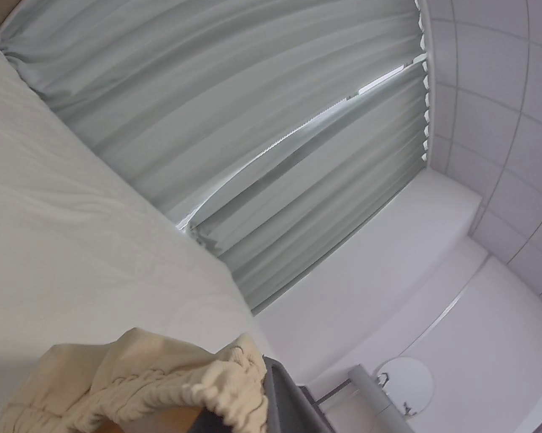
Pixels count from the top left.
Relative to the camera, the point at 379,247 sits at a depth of 2.12 m.
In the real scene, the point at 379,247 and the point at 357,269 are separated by 0.33 m, point to point.
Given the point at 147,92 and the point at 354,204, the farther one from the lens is the point at 354,204.
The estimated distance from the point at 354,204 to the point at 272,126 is 1.16 m.
